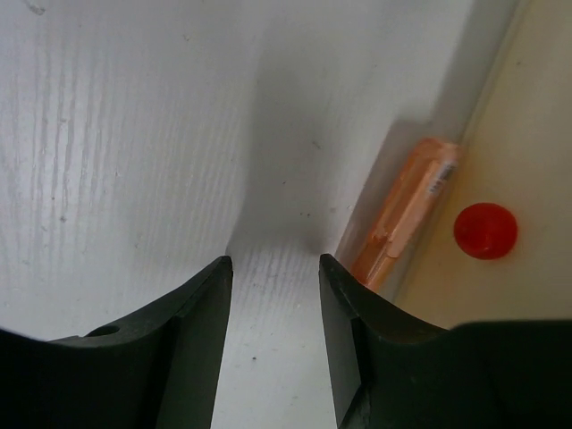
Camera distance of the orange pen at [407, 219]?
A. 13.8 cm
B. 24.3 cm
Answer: A. 13.8 cm
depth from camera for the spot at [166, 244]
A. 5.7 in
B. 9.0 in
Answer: A. 5.7 in
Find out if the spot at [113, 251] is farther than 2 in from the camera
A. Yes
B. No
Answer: A. Yes
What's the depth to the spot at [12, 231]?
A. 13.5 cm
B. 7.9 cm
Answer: A. 13.5 cm
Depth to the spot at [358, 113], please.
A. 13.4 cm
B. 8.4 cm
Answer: A. 13.4 cm
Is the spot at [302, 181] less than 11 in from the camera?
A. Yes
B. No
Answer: A. Yes
